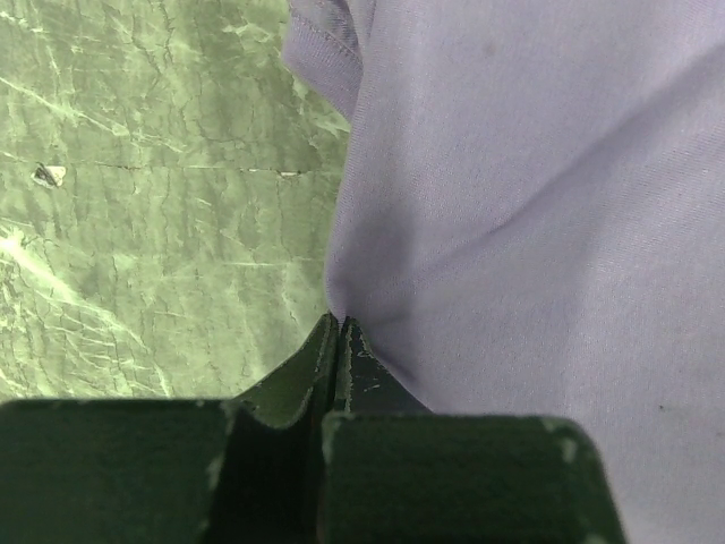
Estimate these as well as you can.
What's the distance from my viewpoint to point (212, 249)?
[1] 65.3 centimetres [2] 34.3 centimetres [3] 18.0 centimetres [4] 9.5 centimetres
3
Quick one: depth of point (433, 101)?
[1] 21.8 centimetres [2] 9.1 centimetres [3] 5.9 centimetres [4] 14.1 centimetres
4
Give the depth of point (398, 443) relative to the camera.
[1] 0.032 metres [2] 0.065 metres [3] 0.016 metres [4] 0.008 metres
1
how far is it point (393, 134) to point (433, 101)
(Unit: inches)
0.6 inches.
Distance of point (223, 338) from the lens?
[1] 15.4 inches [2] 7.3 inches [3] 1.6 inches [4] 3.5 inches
2
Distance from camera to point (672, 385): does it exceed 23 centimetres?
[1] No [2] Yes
1
